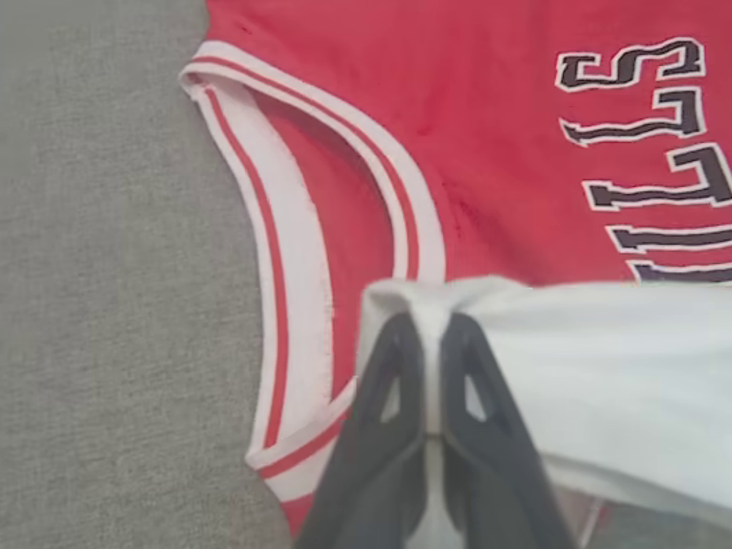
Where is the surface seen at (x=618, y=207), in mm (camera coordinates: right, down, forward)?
(92, -25, 235)

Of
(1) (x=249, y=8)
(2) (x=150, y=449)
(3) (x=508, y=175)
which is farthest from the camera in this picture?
(1) (x=249, y=8)

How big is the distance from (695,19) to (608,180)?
105 millimetres

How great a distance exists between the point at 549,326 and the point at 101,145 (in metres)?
0.205

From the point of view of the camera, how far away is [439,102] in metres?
0.254

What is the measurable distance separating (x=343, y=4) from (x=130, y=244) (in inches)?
4.98

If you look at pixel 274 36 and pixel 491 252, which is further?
pixel 274 36

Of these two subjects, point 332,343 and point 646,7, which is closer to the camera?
point 332,343

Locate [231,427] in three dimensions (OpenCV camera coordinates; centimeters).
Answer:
(-4.0, 4.6, 20.9)

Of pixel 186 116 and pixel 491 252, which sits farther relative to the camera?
pixel 186 116

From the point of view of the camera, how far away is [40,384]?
217 millimetres

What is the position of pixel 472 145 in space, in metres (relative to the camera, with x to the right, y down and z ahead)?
(0.040, -0.048, 0.245)

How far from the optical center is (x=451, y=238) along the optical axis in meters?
0.225

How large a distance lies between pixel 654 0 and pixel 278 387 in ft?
0.770

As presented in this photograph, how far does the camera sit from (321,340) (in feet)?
0.713

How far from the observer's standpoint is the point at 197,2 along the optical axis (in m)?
0.302

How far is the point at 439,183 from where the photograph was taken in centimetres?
23.3

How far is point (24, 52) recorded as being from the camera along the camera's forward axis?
289 millimetres

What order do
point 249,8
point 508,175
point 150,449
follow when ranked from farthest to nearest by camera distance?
point 249,8 → point 508,175 → point 150,449

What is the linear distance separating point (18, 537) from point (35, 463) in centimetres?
2.1

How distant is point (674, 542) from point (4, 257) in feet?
0.772

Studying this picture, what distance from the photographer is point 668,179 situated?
0.794 feet

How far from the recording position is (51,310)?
22.8 centimetres
